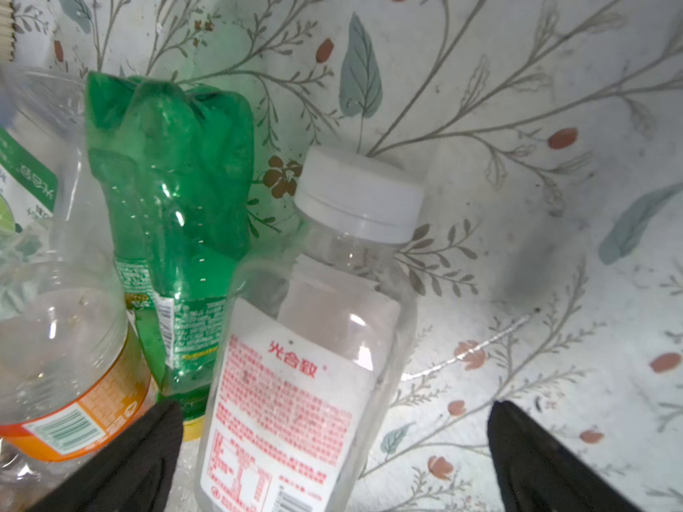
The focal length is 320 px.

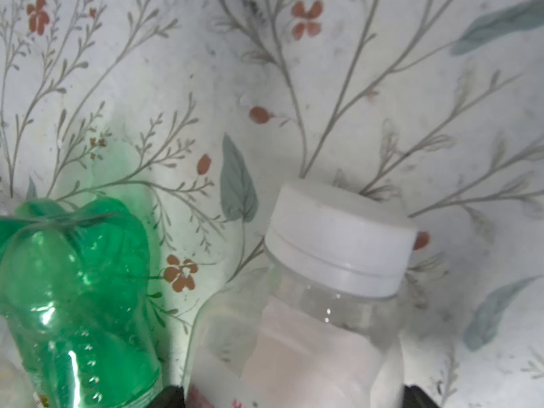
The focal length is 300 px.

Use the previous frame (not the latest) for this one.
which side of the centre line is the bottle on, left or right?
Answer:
left
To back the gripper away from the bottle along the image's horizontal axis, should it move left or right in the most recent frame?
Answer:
right
